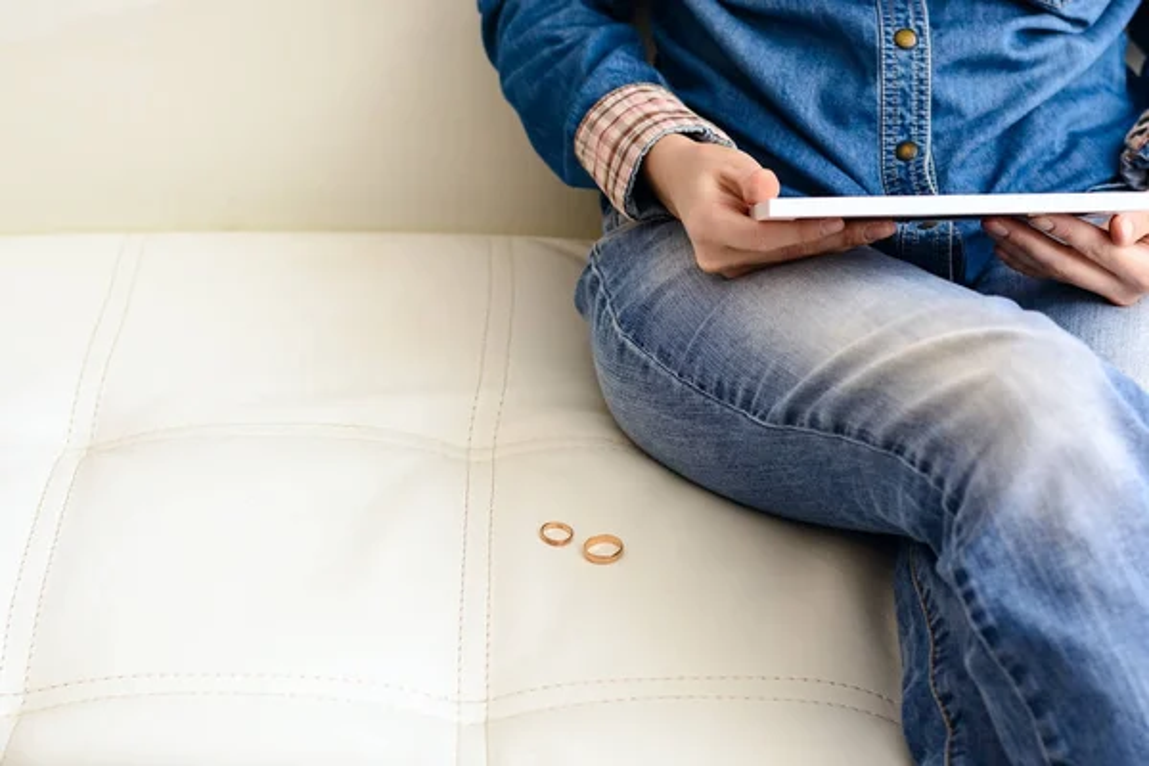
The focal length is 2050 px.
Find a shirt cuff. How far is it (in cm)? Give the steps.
Location: (632, 136)
Endpoints: (585, 167), (682, 104)
Apparent span = √((682 - 585)² + (167 - 104)²) = 116 px
Real span ≈ 7.5 cm
Distance from the camera = focal length × real span / apparent span = 2050 × 7.5 / 116 = 132.5 cm
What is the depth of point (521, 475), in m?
1.31
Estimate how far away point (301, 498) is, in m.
1.27
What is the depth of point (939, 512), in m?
1.11
